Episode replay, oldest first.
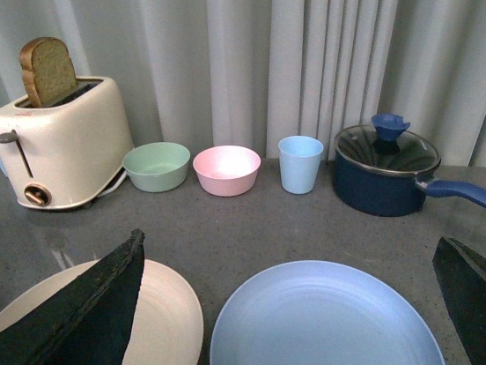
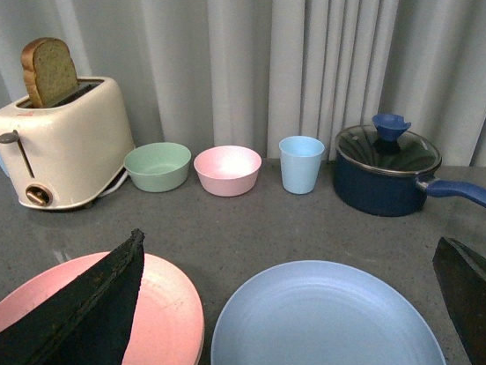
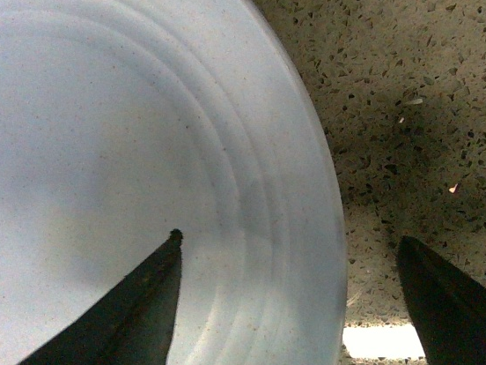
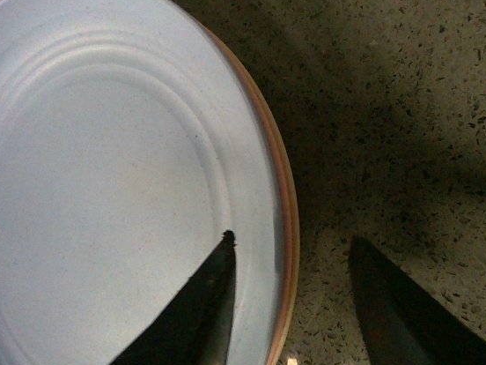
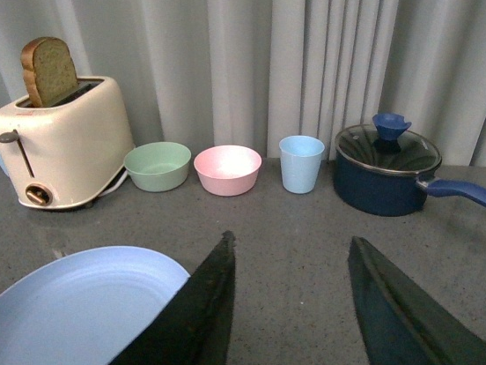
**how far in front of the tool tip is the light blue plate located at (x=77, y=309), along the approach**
17.9 cm.

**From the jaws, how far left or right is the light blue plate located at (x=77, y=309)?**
20.9 cm left.

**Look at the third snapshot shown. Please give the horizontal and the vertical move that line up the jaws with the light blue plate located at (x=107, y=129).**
5.9 cm left and 2.2 cm up.

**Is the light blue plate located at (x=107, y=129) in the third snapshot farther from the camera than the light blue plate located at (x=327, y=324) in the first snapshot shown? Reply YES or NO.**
NO.

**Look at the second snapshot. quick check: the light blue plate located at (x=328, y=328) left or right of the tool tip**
Right.

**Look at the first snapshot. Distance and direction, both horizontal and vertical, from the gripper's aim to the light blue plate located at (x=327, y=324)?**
6.8 cm right and 27.3 cm down.

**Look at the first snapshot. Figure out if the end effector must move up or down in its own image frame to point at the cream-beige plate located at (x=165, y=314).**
Down.

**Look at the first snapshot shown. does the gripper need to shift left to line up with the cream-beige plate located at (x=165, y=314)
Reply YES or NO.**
YES.

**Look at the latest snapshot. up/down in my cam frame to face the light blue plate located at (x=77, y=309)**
Down.

